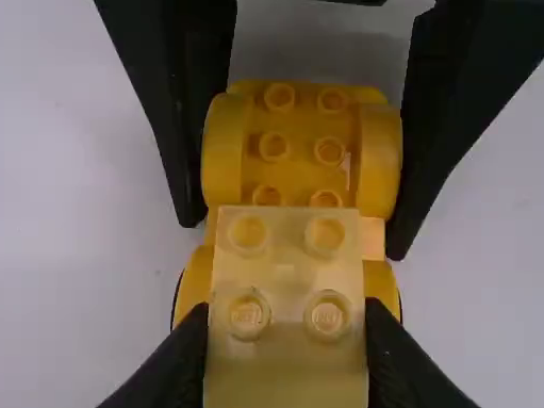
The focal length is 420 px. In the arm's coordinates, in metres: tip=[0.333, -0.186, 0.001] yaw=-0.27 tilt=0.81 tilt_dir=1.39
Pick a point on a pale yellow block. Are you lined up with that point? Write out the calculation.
Pale yellow block: at (286, 372)
Going straight down, the gripper lands at: (288, 323)
Gap right in the image ≈ 0.001 m
Gap up in the image ≈ -0.009 m
Image right, in the arm's axes = (cos(yaw), sin(yaw)) = (cos(-0.27), sin(-0.27)) = (0.964, -0.267)
Image up, in the arm's axes = (-sin(yaw), cos(yaw)) = (0.267, 0.964)
Move = gap right × image right + gap up × image up = 0.001 × (0.964, -0.267) + (-0.009) × (0.267, 0.964) = (-0.001, -0.009) m
New position = tip + move = (0.333, -0.186) + (-0.001, -0.009) = (0.332, -0.195) m
Length of the move = √((-0.001)² + (-0.009)²) = 0.009 m
Lined up (within 0.02 m)? 0.009 < 0.02, so yes
